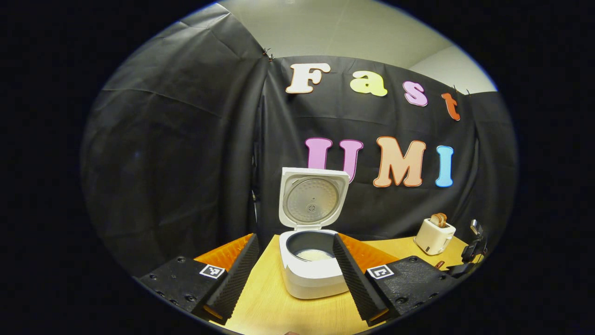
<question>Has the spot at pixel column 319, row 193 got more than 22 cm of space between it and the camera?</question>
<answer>yes</answer>
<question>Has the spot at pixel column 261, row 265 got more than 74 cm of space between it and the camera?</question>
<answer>no</answer>
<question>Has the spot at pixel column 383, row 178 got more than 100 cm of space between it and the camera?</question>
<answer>no</answer>
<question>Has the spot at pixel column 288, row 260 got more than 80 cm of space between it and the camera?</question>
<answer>no</answer>
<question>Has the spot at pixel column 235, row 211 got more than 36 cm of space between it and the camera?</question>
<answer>yes</answer>
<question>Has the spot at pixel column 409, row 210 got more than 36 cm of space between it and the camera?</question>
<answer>yes</answer>
